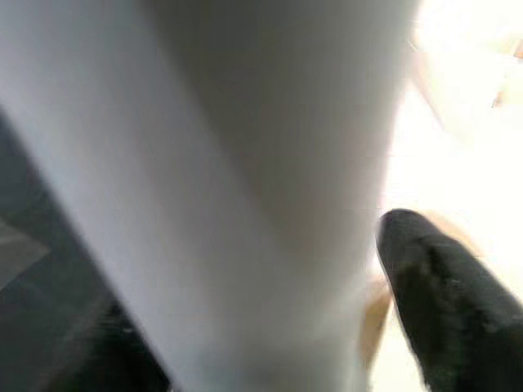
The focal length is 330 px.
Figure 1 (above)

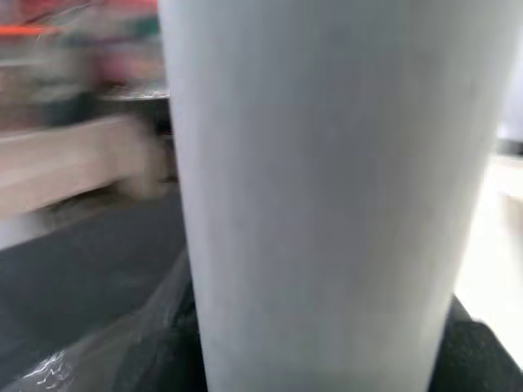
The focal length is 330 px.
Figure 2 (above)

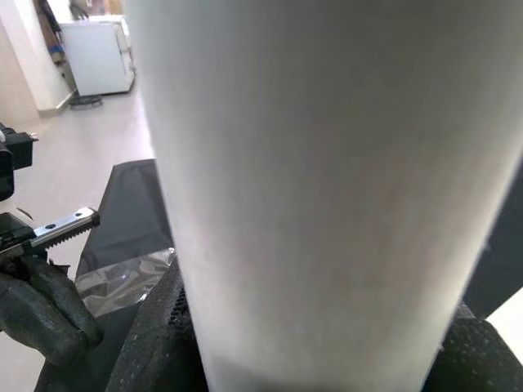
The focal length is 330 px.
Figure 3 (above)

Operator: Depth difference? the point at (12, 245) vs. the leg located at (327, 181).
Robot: 160 mm
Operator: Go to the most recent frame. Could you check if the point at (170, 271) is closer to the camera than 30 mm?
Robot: no
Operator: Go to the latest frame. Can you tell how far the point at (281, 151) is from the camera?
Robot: 42 mm
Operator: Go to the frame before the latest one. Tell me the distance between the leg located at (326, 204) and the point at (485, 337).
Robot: 42 mm
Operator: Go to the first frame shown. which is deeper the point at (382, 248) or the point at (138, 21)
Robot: the point at (382, 248)
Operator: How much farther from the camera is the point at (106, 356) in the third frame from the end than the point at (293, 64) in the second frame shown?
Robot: 21 mm
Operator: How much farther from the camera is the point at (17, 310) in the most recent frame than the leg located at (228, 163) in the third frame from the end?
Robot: 128 mm
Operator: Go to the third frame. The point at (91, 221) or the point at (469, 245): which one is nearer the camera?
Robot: the point at (469, 245)
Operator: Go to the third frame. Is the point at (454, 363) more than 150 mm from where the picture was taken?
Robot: no
